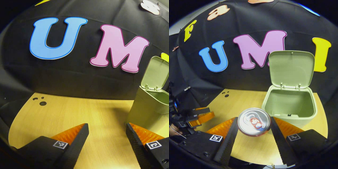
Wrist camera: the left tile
<question>Camera distance of the spot at [54, 40]?
(a) 2.895 metres
(b) 0.770 metres
(c) 0.397 metres
(d) 1.493 metres</question>
<answer>(c)</answer>
<question>Depth-wise, how much farther is the spot at [124, 92] than the light wooden table at pixel [101, 114]?
(a) 0.094 metres
(b) 0.138 metres</question>
<answer>(a)</answer>
<question>Let me know the depth of the bin at pixel [148, 106].
(a) 1.003 metres
(b) 0.254 metres
(c) 0.505 metres</question>
<answer>(b)</answer>
<question>Distance, the bin at pixel [148, 106] to the light wooden table at pixel [101, 114]?
(a) 0.152 metres
(b) 0.070 metres
(c) 0.331 metres
(d) 0.032 metres</question>
<answer>(c)</answer>
<question>What's nearer the camera in this picture, the spot at [157, 51] or the spot at [100, 141]?
(a) the spot at [100, 141]
(b) the spot at [157, 51]</question>
<answer>(a)</answer>
